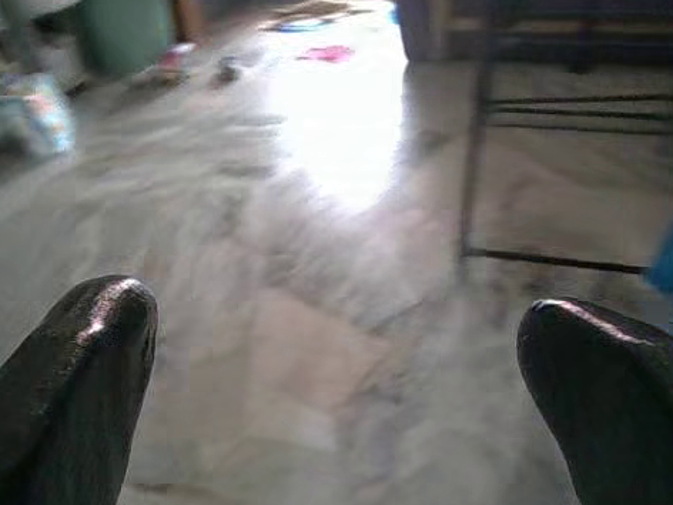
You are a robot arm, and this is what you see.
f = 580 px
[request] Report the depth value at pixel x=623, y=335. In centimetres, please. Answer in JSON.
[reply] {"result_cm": 7.7}
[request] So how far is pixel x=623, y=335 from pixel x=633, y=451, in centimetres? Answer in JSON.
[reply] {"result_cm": 1.5}
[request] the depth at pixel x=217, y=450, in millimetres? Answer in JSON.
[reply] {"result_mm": 942}
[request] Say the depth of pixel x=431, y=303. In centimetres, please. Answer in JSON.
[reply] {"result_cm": 121.0}
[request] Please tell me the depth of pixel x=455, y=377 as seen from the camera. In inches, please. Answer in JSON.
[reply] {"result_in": 41.1}
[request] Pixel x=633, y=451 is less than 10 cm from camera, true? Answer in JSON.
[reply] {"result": true}
